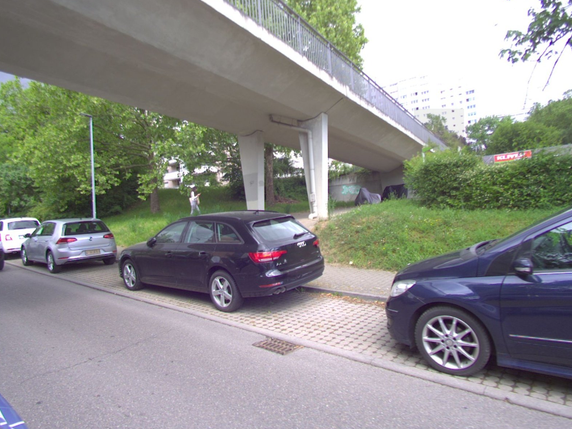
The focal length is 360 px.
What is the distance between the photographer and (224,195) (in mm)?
33415

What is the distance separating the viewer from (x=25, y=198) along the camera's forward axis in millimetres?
28133

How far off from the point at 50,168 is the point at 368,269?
22343 mm

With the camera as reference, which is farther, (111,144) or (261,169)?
(111,144)

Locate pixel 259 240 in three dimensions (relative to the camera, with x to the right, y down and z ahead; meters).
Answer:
(-0.38, 0.36, 5.15)

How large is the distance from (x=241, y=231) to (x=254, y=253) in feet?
1.34

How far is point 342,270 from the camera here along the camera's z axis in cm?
785

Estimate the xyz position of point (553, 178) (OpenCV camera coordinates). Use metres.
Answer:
(5.71, -0.74, 7.90)

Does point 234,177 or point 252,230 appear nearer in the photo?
point 252,230

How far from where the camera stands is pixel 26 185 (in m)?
28.4

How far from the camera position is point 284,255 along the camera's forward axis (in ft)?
17.4

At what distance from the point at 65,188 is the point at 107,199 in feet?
11.8

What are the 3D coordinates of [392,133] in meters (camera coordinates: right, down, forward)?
(5.51, -4.07, 18.86)

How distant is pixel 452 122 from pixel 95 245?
33.8ft

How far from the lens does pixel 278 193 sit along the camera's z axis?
3184cm

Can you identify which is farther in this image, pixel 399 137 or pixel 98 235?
pixel 399 137

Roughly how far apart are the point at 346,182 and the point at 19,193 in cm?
2779

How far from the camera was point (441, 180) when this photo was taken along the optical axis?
962 cm

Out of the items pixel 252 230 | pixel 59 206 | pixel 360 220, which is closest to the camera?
pixel 252 230

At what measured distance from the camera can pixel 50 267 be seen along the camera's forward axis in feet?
32.0

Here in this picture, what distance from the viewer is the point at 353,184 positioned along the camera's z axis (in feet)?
113

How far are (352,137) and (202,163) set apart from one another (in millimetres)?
8336

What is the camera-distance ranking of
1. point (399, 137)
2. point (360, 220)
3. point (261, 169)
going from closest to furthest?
point (360, 220), point (261, 169), point (399, 137)
